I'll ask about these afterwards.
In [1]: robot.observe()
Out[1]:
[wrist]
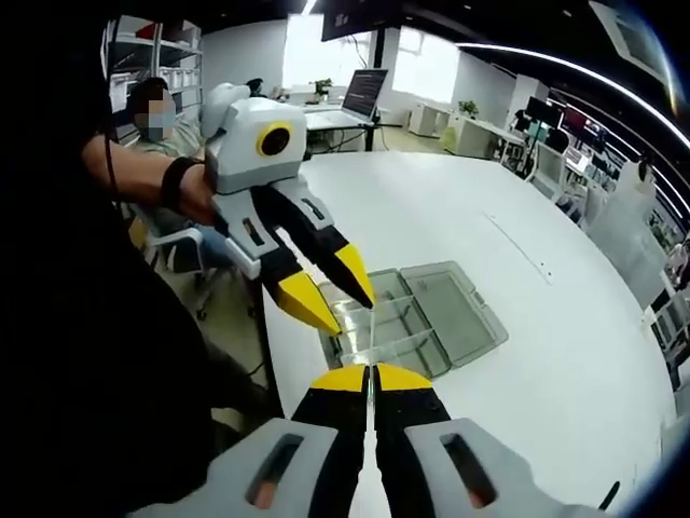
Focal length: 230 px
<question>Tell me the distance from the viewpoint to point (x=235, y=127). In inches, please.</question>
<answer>4.3</answer>
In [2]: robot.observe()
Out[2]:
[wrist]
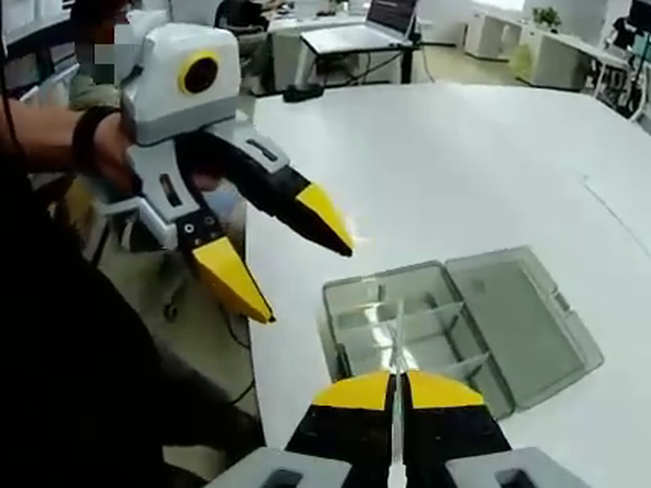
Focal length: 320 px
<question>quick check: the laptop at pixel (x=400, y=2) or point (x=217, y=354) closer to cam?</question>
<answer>laptop at pixel (x=400, y=2)</answer>
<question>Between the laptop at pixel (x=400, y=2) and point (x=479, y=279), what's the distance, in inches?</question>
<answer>34.1</answer>
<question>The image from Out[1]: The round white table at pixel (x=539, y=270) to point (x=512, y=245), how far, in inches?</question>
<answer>3.8</answer>
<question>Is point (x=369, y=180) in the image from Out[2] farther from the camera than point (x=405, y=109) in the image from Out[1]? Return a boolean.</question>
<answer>False</answer>
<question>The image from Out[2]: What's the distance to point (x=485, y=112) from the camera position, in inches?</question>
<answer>25.9</answer>
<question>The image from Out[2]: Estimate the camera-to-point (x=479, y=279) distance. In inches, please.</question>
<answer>11.8</answer>
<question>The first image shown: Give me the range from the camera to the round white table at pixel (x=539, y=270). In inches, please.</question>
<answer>16.9</answer>
